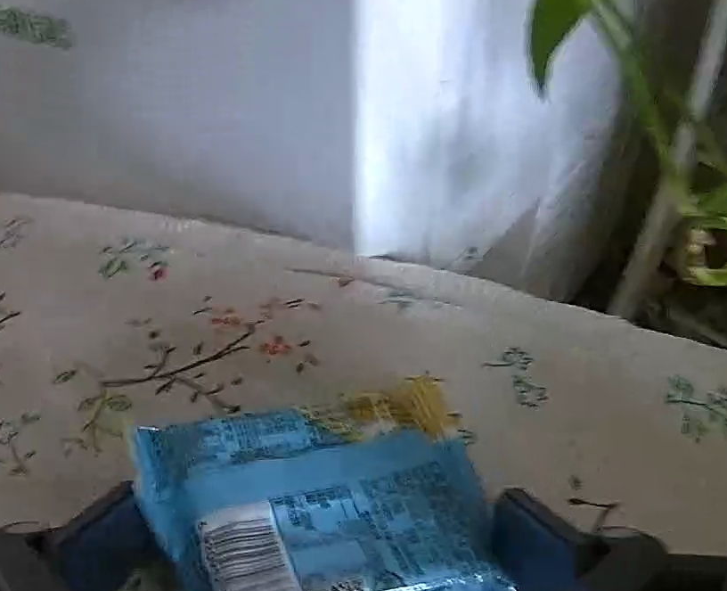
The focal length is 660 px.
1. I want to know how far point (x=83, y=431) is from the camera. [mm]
166
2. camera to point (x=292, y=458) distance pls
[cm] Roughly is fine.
13
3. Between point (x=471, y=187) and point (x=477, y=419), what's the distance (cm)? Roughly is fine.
11
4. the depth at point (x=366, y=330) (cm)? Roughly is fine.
20
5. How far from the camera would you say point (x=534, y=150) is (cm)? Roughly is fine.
30
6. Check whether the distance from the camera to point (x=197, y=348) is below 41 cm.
Yes
